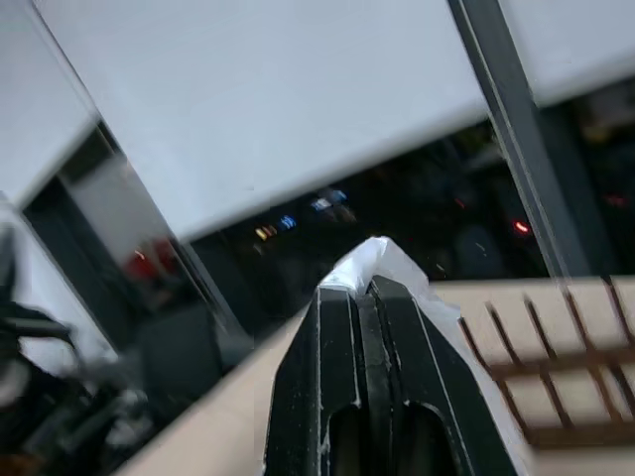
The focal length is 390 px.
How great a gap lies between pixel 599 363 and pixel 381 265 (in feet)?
0.94

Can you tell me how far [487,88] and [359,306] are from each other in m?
0.70

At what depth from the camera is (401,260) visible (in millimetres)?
122

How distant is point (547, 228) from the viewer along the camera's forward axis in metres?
0.71

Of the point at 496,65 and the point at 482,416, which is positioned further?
the point at 496,65

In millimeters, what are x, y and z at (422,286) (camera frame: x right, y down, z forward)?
(36, 16, 129)

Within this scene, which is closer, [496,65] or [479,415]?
[479,415]

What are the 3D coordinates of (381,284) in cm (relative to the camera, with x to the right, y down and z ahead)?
(1.6, 1.1, 8.9)

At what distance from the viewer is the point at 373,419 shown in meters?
0.06

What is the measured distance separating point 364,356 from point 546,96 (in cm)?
73.6

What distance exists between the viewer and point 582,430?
0.980ft

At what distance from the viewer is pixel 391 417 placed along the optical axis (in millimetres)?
62

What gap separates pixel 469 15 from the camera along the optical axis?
2.071 ft

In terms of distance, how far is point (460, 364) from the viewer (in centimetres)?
6.7

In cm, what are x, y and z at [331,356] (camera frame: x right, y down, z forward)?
(0.3, 2.0, 6.7)

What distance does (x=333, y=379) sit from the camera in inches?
2.46

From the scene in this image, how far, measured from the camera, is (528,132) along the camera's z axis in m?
0.67

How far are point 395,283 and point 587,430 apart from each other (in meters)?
0.31

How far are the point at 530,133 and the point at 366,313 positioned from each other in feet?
2.34

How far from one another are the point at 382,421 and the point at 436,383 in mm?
11
